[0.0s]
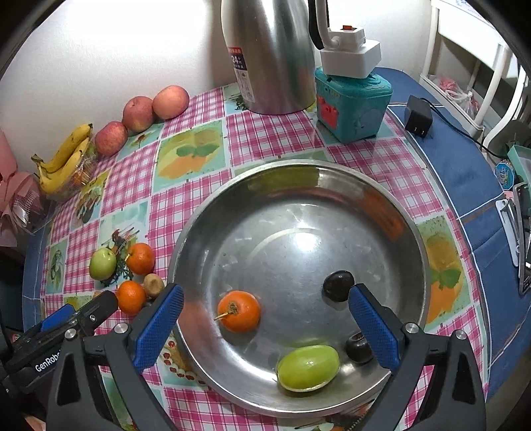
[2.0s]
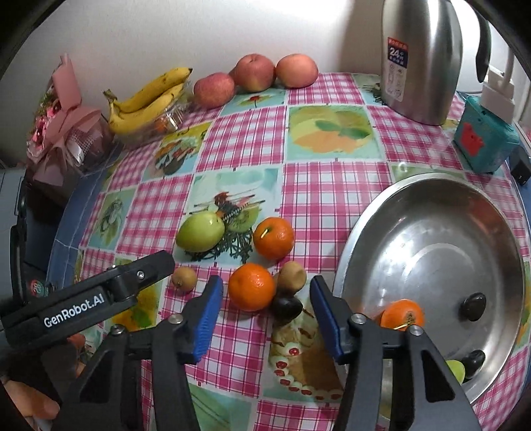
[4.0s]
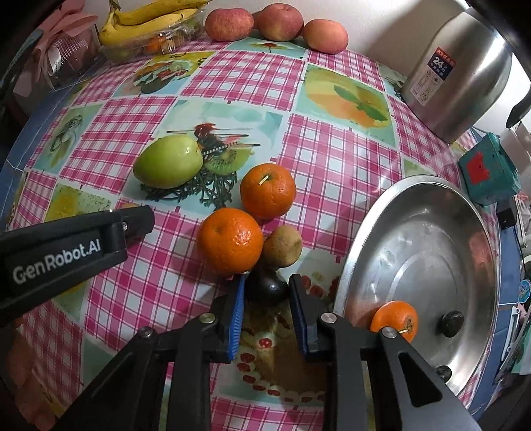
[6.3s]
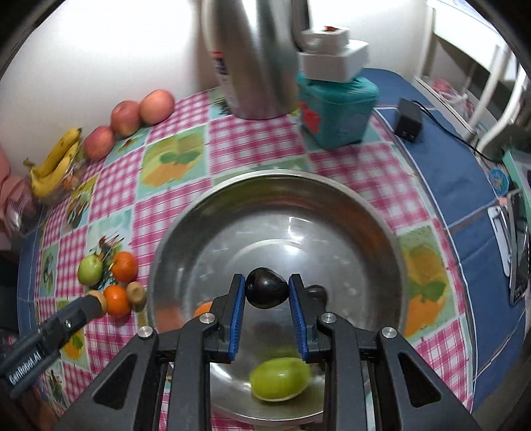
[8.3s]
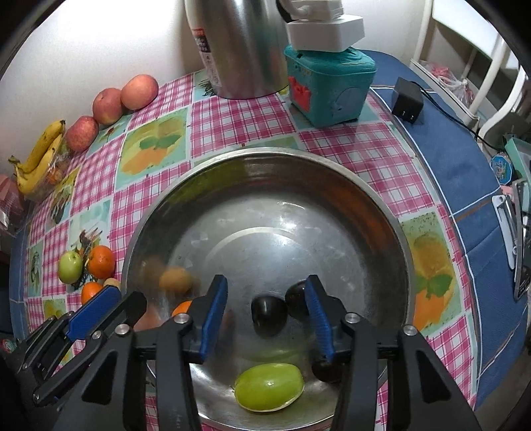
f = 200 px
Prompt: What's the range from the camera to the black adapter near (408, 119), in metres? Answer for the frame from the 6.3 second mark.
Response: 0.20

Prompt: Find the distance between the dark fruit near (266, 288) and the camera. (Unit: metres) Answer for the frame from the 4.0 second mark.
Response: 0.11

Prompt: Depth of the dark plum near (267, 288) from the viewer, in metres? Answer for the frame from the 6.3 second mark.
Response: 0.11

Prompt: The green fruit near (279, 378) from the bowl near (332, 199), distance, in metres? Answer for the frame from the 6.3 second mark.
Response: 0.16

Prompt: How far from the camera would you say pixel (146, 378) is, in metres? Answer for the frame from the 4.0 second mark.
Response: 0.04

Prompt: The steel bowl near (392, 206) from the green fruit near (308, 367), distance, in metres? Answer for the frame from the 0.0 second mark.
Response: 0.16

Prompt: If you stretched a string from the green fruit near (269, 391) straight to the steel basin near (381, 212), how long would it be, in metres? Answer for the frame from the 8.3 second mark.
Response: 0.15

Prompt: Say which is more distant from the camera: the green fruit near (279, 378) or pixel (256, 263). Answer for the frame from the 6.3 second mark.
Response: pixel (256, 263)

